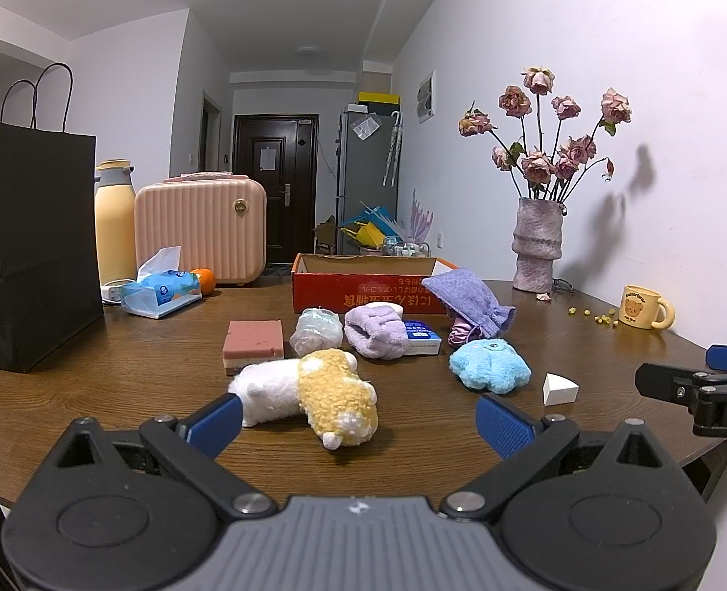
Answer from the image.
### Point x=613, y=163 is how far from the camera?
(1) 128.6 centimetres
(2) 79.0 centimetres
2

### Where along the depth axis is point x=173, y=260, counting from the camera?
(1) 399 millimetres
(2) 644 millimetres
2

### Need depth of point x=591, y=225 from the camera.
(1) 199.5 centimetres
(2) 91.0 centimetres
2

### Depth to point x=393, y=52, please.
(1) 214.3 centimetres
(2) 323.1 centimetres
2

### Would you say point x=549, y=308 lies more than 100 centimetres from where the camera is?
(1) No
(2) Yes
1

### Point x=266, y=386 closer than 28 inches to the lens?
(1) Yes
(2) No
1

